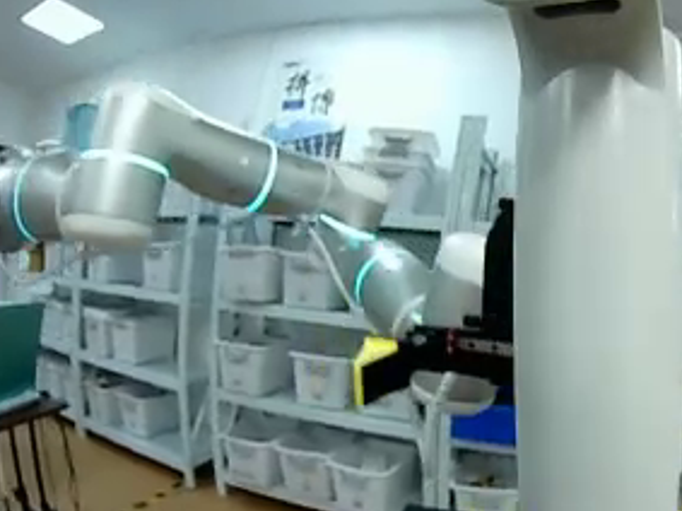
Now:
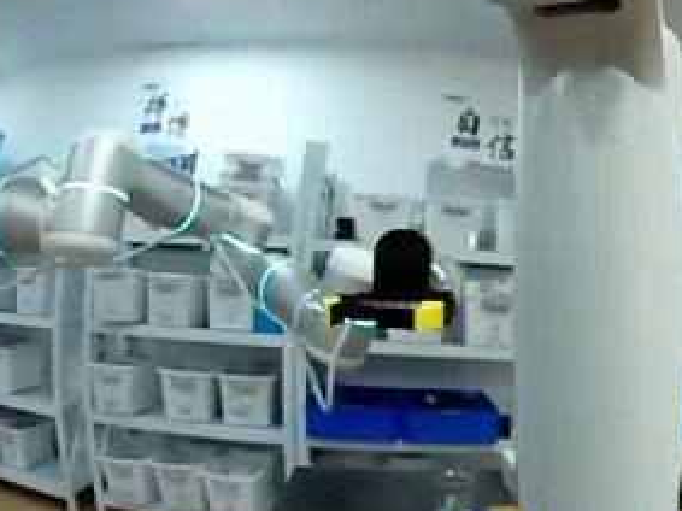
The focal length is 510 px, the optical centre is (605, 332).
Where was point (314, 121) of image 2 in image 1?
[474, 96]
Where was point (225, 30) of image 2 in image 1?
[368, 6]
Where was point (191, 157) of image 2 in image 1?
[337, 135]
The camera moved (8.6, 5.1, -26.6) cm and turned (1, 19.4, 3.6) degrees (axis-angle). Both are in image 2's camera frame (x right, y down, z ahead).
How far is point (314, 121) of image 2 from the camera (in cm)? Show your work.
Match in image 1: (474, 96)
Lens distortion: too large to triangulate
Depth by eye ≈ 227.7 cm
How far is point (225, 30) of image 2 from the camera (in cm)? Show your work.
Match in image 1: (368, 6)
Lens distortion: too large to triangulate
Depth by eye ≈ 187.5 cm
